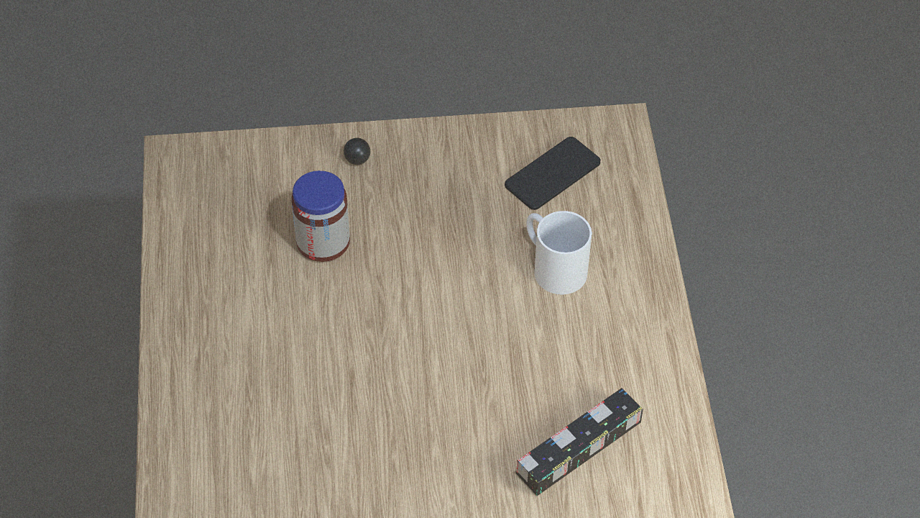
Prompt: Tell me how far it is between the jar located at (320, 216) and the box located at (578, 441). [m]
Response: approx. 0.50 meters

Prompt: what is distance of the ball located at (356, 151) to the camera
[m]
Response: approx. 2.67 meters

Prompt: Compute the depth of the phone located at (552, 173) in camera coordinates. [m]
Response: approx. 2.69 meters

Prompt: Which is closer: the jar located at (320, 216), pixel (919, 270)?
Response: the jar located at (320, 216)

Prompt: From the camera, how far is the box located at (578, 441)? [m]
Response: approx. 2.36 meters

